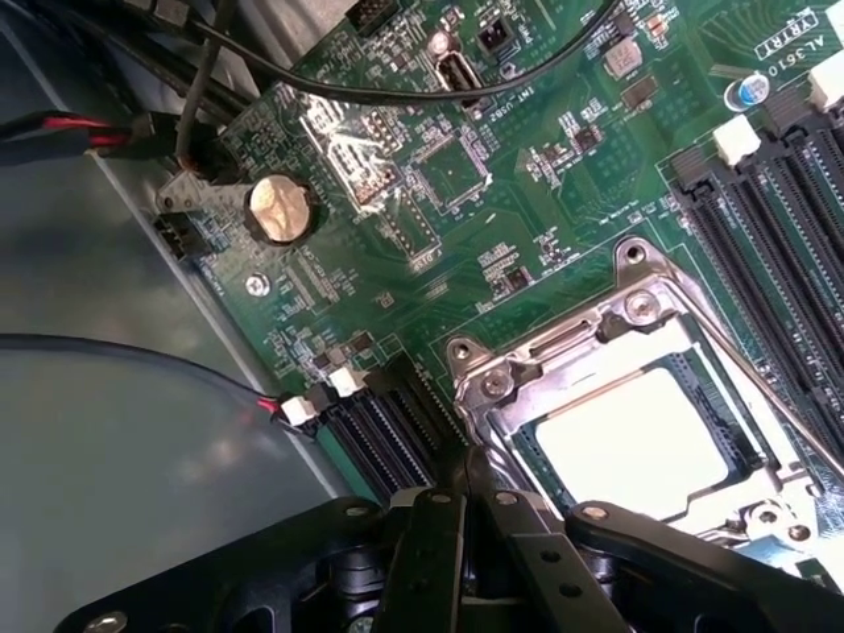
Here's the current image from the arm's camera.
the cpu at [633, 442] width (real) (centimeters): 4.3
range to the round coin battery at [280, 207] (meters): 0.157
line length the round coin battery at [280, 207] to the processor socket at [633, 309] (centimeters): 10.6
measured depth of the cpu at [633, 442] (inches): 5.8
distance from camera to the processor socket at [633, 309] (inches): 5.4
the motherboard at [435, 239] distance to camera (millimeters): 153
